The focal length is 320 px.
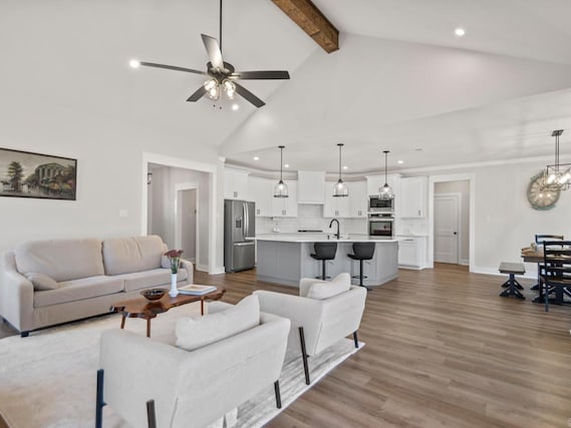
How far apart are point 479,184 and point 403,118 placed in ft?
13.6

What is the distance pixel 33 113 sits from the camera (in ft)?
14.8

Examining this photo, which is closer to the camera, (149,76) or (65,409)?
(65,409)

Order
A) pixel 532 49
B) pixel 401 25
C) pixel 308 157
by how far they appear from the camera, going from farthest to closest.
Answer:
1. pixel 308 157
2. pixel 401 25
3. pixel 532 49

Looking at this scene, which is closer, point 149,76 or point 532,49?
point 532,49

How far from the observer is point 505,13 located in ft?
8.97

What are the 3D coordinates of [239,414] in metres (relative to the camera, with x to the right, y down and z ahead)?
(-0.29, 1.27, 2.02)

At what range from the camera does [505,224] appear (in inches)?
273

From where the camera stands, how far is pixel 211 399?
1.58 meters

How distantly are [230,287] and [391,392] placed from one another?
3.96 m

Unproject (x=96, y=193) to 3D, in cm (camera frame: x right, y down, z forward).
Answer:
(-299, -32, 516)

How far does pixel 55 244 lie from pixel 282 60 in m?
4.28

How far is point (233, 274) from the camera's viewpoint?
23.5 ft

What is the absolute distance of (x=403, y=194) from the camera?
8.31 meters

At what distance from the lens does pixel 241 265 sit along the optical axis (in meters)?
7.47

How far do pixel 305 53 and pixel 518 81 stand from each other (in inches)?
124

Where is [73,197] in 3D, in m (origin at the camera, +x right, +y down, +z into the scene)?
(-3.18, -0.24, 4.89)

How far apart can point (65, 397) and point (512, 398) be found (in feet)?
10.2

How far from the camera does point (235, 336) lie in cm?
173

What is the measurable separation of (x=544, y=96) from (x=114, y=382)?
15.4ft

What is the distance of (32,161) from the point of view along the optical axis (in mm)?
4485

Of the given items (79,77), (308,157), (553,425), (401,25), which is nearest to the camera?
(553,425)

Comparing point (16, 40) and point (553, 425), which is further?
point (16, 40)
